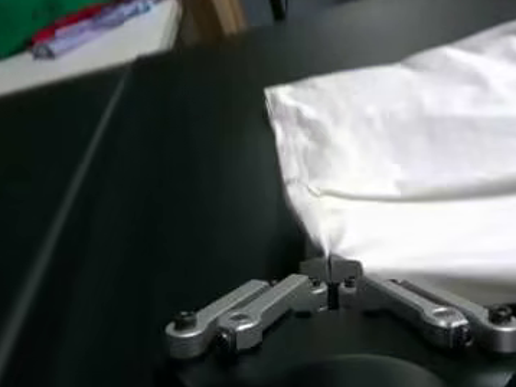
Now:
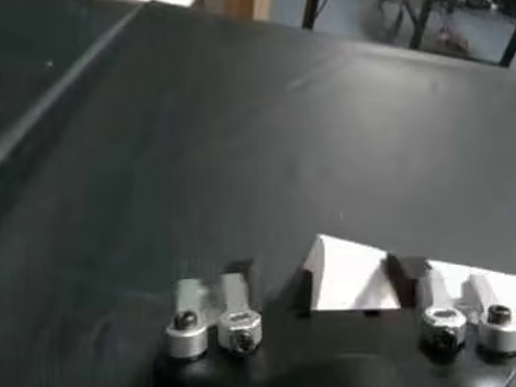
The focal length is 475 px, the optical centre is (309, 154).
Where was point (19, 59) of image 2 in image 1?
[67, 129]
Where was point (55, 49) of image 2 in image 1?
[87, 114]
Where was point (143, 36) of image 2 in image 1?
[141, 81]
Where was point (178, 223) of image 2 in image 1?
[202, 173]
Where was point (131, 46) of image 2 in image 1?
[136, 91]
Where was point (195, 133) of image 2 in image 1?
[196, 122]
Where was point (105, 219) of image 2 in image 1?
[157, 188]
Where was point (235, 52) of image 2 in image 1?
[209, 63]
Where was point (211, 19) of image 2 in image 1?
[184, 50]
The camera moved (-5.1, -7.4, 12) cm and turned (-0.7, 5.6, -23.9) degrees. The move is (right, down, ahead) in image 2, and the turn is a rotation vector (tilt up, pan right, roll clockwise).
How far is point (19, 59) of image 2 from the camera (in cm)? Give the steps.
Match in image 1: (67, 129)
Lens distortion: small
Without the rotation = (67, 129) rotated by (0.7, -5.6, 23.9) degrees = (41, 11)
Parallax in y = 11 − 59 = -48 px
Pixels from centre = 11 − 154 = -143 px
Depth = (focal length × move down − pixels from centre × move ahead) / parallax = (475 × (-7.4) − (-143) × 12) / (-48) = (-3515 − (-1716)) / (-48) = -1799 / (-48) = 37.5 cm
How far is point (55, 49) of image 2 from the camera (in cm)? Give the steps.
Match in image 1: (87, 114)
Lens distortion: small
Without the rotation = (87, 114) rotated by (0.7, -5.6, 23.9) degrees = (67, 5)
Parallax in y = 5 − 49 = -44 px
Pixels from centre = 5 − 154 = -149 px
Depth = (focal length × move down − pixels from centre × move ahead) / parallax = (475 × (-7.4) − (-149) × 12) / (-44) = (-3515 − (-1788)) / (-44) = -1727 / (-44) = 39.2 cm
